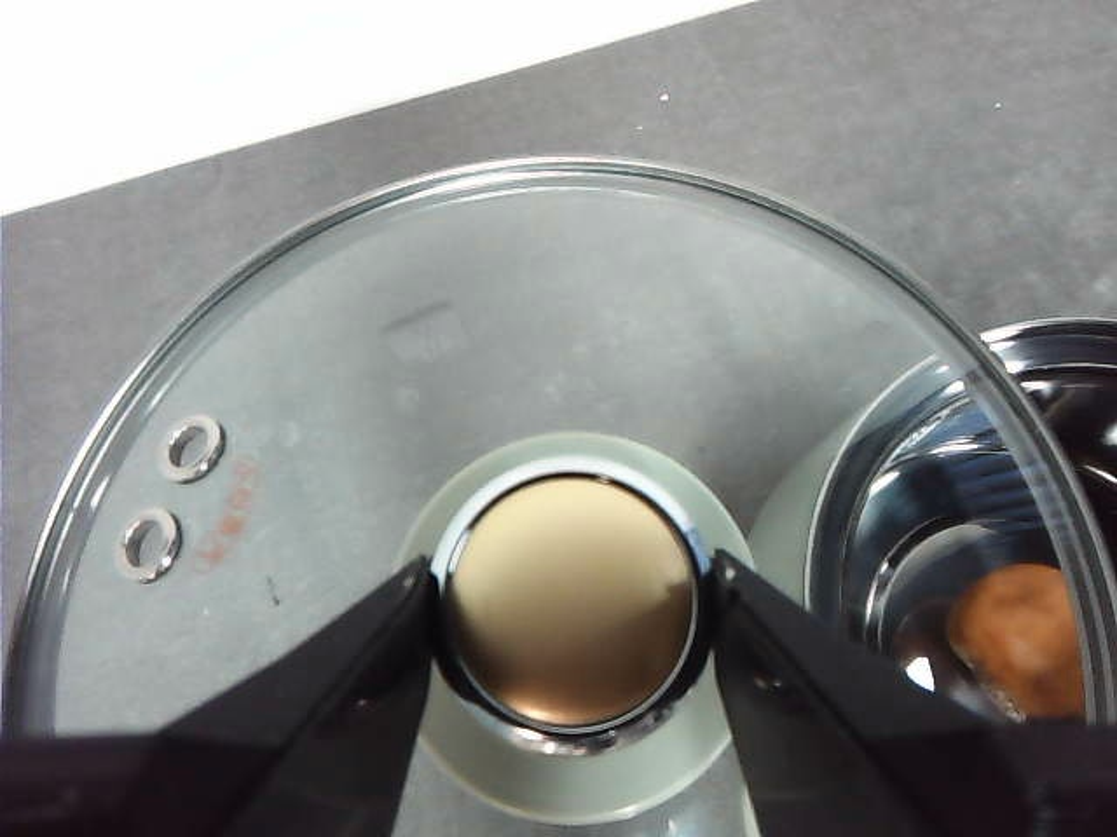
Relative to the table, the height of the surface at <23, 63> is 10.8 cm.
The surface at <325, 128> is 0.0 cm above the table.
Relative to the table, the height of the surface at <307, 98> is 2.4 cm.
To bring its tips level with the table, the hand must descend 27.7 cm.
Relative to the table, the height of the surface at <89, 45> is 10.5 cm.
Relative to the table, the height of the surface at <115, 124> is 5.4 cm.
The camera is 41.0 cm above the table.
